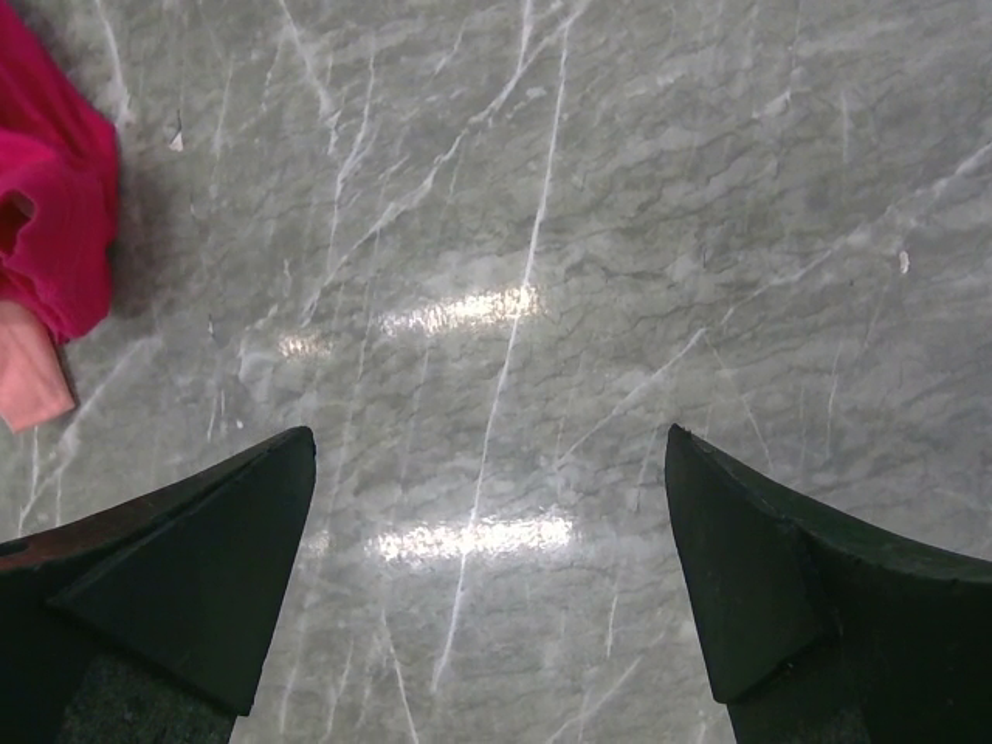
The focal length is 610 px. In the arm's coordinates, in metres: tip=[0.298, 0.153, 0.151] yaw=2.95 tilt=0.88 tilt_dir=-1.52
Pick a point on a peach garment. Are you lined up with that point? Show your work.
Peach garment: pixel (36, 396)
Where the gripper would land if it went straight down: (583, 400)
Gap right in the picture ≈ -0.316 m
Gap up in the picture ≈ -0.002 m
Picture right, in the arm's axes = (cos(yaw), sin(yaw)) = (cos(2.95), sin(2.95)) = (-0.982, 0.190)
Picture up, in the arm's axes = (-sin(yaw), cos(yaw)) = (-0.190, -0.982)
Move = gap right · picture right + gap up · picture up = -0.316 · (-0.982, 0.190) + (-0.002) · (-0.190, -0.982) = (0.311, -0.058) m
Goal = tip + move = (0.298, 0.153) + (0.311, -0.058) = (0.609, 0.095) m
Distance to move = √(0.311² + (-0.058)²) = 0.316 m
Lined up (within 0.02 m)? 0.316 ≥ 0.02, so no
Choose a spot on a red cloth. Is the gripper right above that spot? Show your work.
Red cloth: pixel (56, 143)
Where the gripper would land if it went straight down: (583, 400)
Gap right in the picture ≈ -0.280 m
Gap up in the picture ≈ 0.135 m
Picture right, in the arm's axes = (cos(yaw), sin(yaw)) = (cos(2.95), sin(2.95)) = (-0.982, 0.190)
Picture up, in the arm's axes = (-sin(yaw), cos(yaw)) = (-0.190, -0.982)
Move = gap right · picture right + gap up · picture up = -0.280 · (-0.982, 0.190) + 0.135 · (-0.190, -0.982) = (0.249, -0.186) m
Goal = tip + move = (0.298, 0.153) + (0.249, -0.186) = (0.547, -0.033) m
Distance to move = √(0.249² + (-0.186)²) = 0.311 m
Lined up (within 0.02 m)? 0.311 ≥ 0.02, so no
